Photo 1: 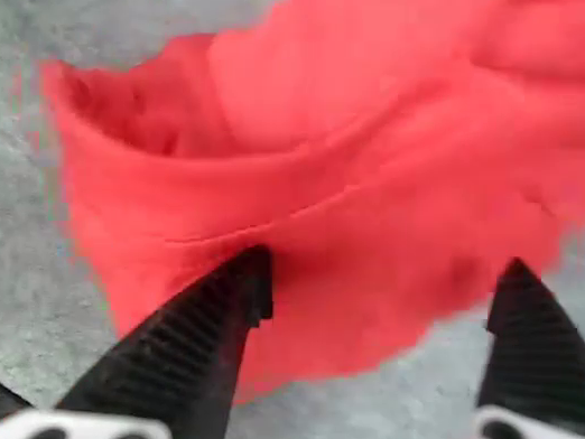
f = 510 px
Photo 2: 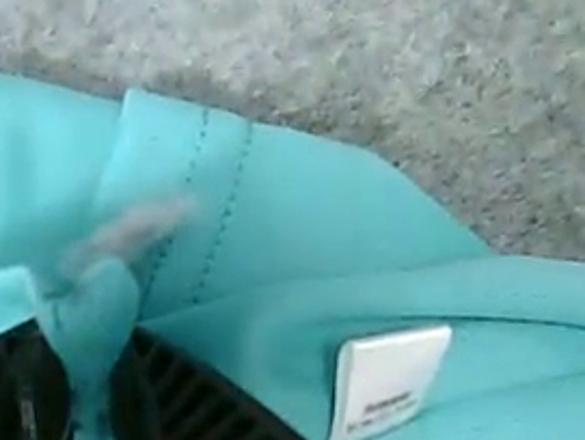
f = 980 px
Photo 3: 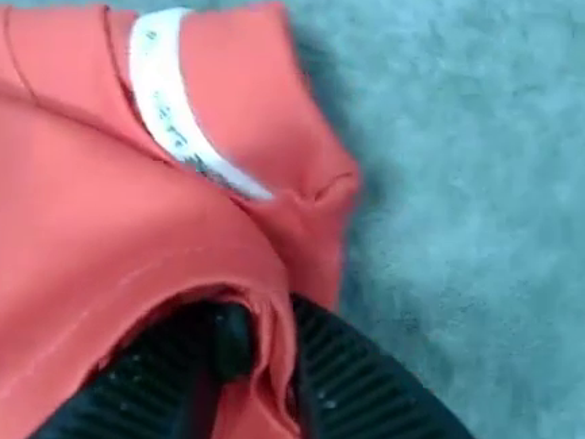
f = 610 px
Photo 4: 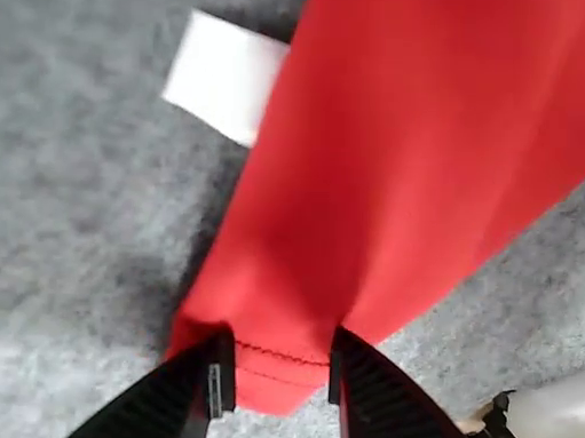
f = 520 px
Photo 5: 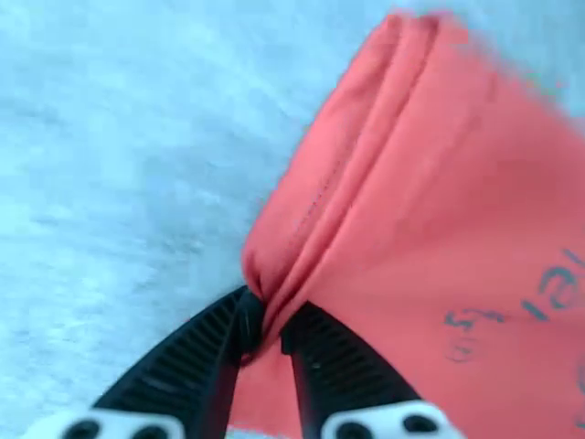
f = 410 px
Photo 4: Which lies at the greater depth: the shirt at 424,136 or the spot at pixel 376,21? the shirt at 424,136
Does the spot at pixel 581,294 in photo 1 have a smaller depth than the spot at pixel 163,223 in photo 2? no
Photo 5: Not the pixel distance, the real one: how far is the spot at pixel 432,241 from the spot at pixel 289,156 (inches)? 2.0 inches
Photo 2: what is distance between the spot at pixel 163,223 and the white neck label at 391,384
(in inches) 1.7 inches
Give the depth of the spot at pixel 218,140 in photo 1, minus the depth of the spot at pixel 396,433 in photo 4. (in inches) 2.4 inches
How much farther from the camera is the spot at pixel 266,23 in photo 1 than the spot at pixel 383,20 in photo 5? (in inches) 1.5 inches
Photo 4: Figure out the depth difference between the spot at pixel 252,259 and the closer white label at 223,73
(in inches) 1.3 inches
